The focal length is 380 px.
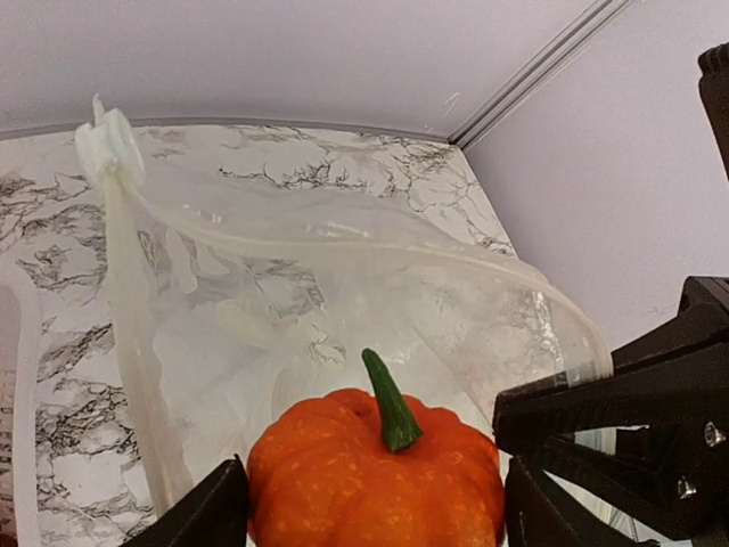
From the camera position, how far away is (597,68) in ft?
1.609

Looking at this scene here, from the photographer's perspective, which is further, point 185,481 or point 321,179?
point 321,179

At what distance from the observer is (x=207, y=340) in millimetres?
304

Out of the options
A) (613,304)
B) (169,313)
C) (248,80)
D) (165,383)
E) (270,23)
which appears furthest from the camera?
(613,304)

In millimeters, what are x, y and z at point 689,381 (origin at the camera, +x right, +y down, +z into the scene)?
(79, 25, 71)

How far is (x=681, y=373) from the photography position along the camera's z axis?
74 mm

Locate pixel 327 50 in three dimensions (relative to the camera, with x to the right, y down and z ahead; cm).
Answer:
(-5.4, -28.2, 41.2)

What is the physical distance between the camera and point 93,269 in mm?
275

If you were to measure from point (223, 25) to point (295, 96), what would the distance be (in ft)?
0.511

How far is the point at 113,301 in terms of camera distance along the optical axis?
10.85 inches

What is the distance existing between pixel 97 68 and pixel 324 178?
30.2 centimetres

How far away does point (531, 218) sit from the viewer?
2.098 ft

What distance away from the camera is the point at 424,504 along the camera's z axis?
7.2cm

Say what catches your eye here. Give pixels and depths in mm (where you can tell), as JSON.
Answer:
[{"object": "clear zip-top bag", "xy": [332, 309]}, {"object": "orange pumpkin-like round fruit", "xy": [376, 472], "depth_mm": 77}]

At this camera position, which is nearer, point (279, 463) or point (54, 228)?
point (279, 463)

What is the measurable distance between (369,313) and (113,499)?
30.4 centimetres

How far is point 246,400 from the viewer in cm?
29.8

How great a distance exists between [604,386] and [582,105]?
615 mm
